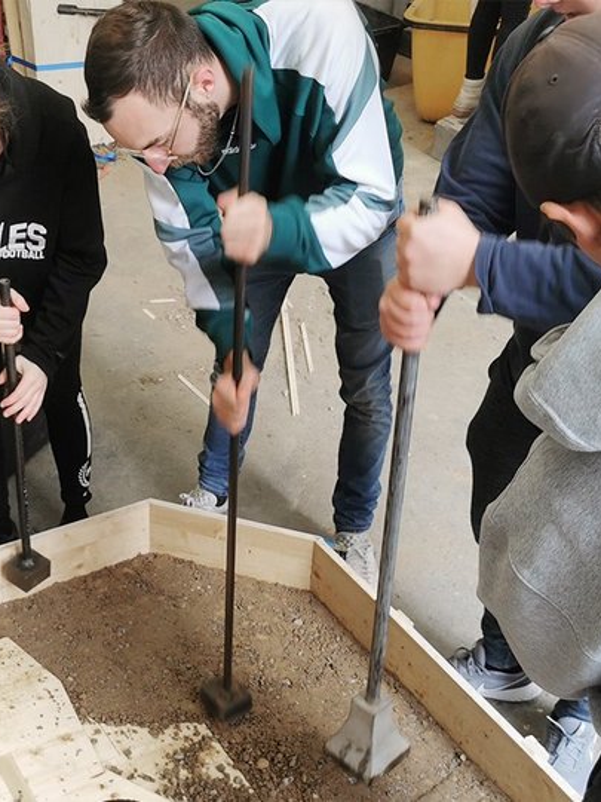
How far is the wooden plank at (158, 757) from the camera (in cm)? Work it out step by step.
Endpoints: (84, 725), (252, 793)
Actual span ≈ 34.4 cm
Apparent span = √((252 − 84)² + (793 − 725)²) = 181 px
Focal length ≈ 1040 px
Distance = focal length × actual span / apparent span = 1040 × 34.4 / 181 = 197.7 cm
